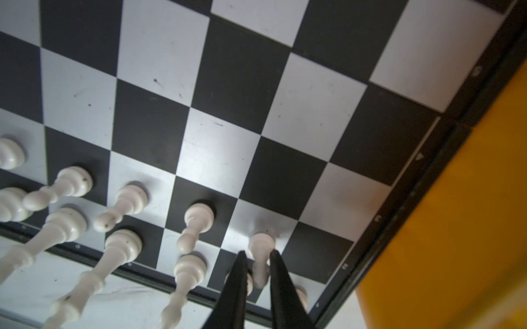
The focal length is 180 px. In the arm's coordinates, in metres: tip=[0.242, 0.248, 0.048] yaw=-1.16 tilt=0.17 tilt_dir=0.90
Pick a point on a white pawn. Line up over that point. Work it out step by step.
White pawn: pixel (261, 244)
Spot straight below the gripper: (254, 260)
Gap right in the picture ≈ 0.003 m
Gap up in the picture ≈ 0.005 m
Picture right, in the arm's axes = (cos(yaw), sin(yaw)) = (cos(-1.16), sin(-1.16)) = (0.399, -0.917)
Picture up, in the arm's axes = (-sin(yaw), cos(yaw)) = (0.917, 0.399)
Move = gap right × picture right + gap up × picture up = 0.003 × (0.399, -0.917) + 0.005 × (0.917, 0.399) = (0.006, -0.001) m
Target = tip + move = (0.242, 0.248) + (0.006, -0.001) = (0.248, 0.247) m
Length of the move = √(0.006² + (-0.001)²) = 0.006 m
Lined up to begin with (within 0.02 m)? 0.006 < 0.02, so yes
